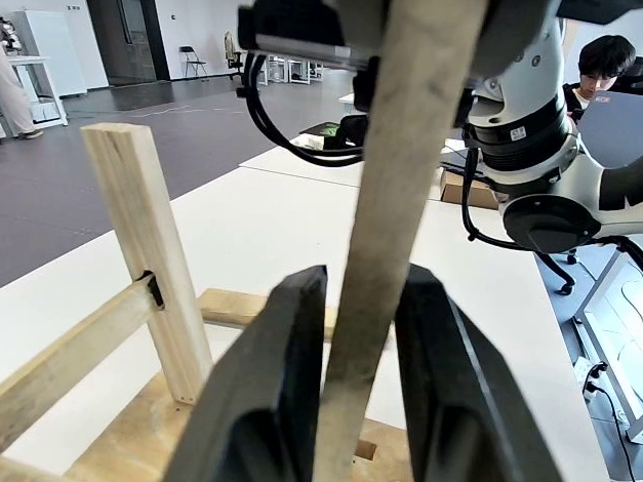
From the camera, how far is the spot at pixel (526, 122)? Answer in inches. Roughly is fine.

9 in

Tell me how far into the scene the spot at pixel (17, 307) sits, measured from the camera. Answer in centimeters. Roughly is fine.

40 cm

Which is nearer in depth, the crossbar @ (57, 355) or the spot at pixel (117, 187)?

The crossbar @ (57, 355)

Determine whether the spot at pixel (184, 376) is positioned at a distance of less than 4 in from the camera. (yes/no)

No

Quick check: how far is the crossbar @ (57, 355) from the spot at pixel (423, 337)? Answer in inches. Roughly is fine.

7 in

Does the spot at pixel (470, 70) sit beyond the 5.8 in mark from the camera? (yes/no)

No

